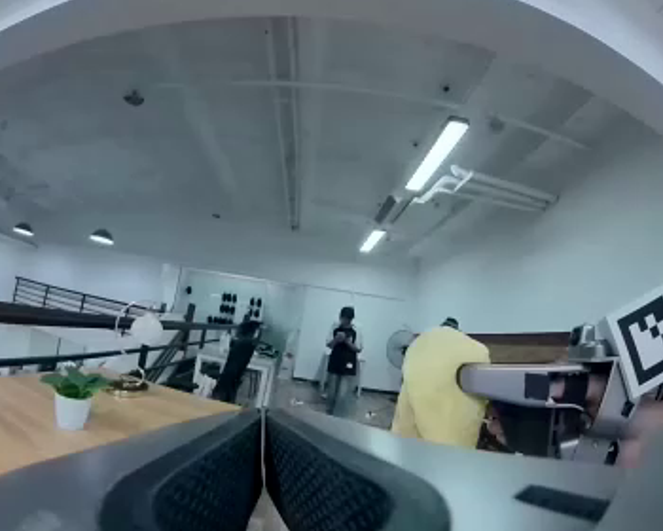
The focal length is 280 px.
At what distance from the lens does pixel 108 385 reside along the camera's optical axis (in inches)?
33.84

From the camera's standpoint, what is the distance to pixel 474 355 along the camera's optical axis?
257 millimetres

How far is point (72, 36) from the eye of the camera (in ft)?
2.246

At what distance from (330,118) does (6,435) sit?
3495mm

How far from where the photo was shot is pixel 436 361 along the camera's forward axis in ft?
0.860

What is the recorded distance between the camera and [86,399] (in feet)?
1.742

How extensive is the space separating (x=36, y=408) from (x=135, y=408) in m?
0.351

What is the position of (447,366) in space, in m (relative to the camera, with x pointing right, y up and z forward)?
(0.107, -0.089, 0.253)

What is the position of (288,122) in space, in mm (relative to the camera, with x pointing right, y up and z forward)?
(-429, 1645, 3077)

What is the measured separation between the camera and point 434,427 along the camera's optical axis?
0.239 m

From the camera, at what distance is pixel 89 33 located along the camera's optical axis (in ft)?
2.285

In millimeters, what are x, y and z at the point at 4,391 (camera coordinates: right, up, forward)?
(-977, -408, 473)

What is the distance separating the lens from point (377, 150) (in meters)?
3.558

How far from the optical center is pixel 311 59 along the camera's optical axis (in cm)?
227.0

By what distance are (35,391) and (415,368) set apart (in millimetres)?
1144
